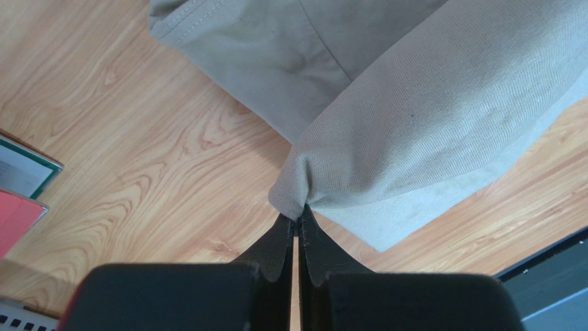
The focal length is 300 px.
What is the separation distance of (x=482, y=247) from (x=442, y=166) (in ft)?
0.931

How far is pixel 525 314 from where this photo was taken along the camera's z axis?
1.456ft

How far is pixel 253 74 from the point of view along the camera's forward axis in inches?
7.32

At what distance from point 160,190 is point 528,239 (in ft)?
1.310

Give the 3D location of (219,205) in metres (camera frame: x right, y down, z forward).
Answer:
(-0.066, 0.031, 0.251)

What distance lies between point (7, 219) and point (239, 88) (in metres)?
0.172

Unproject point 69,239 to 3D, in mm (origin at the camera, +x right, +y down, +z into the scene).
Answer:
(-192, 59, 247)

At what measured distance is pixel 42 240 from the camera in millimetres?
244

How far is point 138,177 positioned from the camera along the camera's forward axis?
225 mm

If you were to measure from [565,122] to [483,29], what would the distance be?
0.223 metres

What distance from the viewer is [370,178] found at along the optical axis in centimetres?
12.0

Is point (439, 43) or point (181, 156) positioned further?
point (181, 156)

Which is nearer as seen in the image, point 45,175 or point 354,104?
point 354,104

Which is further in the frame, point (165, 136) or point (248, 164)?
point (248, 164)

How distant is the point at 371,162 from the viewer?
0.393 feet

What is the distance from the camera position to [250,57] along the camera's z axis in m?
0.181

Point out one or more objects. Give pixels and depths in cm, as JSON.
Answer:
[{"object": "cloth", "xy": [414, 117], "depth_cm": 11.2}]

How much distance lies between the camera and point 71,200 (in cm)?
22.7
